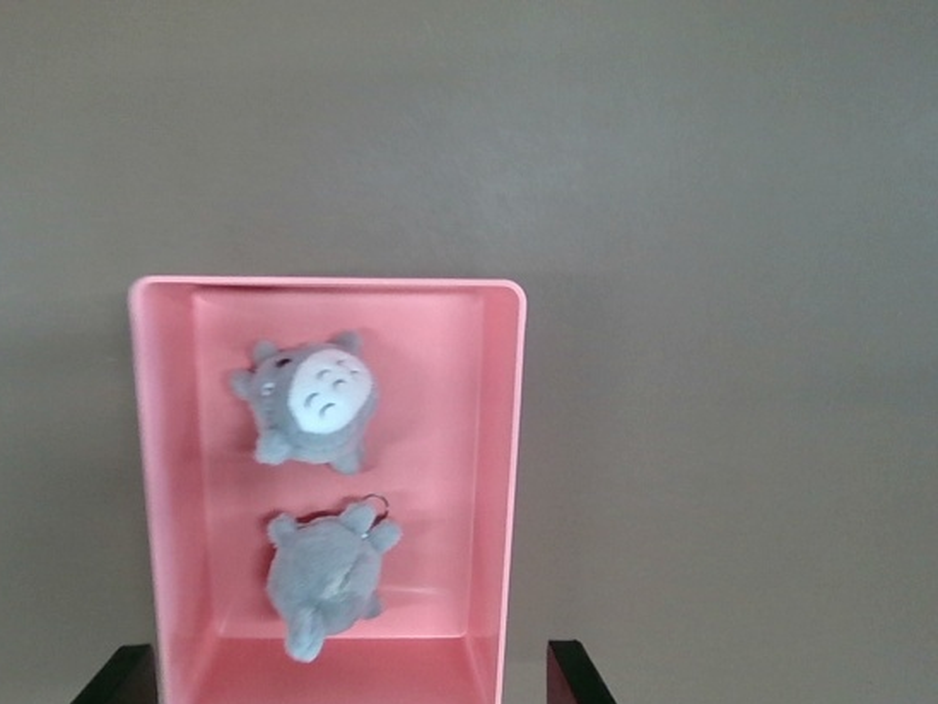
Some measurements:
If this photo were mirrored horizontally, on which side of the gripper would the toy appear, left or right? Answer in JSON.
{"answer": "right"}

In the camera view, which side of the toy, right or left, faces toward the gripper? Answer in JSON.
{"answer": "right"}

